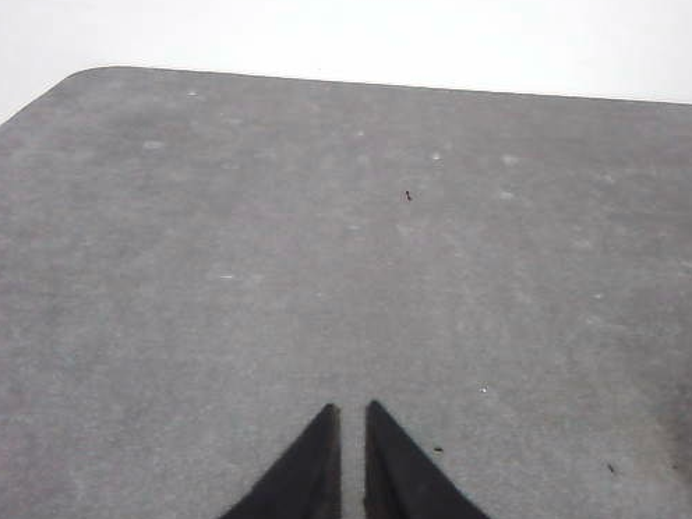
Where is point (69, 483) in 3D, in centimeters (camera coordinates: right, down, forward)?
(-10.7, 8.7, 24.6)

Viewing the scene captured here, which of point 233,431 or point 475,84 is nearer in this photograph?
point 233,431

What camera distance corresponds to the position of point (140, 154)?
1.680ft

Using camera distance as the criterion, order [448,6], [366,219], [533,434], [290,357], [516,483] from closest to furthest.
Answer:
[516,483]
[533,434]
[290,357]
[366,219]
[448,6]

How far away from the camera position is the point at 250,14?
67.2 centimetres

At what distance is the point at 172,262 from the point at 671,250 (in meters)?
0.328

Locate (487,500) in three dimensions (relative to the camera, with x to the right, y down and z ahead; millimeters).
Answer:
(56, 95, 248)

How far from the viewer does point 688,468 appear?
0.268 m

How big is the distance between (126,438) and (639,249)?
0.341m

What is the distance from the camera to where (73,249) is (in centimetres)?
38.7

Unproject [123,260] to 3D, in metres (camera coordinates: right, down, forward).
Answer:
(-0.133, 0.000, 0.381)

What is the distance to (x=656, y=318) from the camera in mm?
360

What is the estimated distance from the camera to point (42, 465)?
9.94 inches

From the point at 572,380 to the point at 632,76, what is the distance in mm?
513

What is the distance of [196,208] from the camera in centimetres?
43.9

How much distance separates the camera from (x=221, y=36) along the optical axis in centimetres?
68.4

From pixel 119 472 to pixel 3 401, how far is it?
0.231 feet

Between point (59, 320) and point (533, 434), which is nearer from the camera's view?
point (533, 434)

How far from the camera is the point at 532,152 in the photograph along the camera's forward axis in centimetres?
56.5

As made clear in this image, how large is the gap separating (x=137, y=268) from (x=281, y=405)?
14.1 centimetres

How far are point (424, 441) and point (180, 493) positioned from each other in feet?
0.336

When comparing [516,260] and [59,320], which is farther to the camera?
[516,260]

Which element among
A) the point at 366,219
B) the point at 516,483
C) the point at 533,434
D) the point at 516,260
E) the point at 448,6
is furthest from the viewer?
the point at 448,6
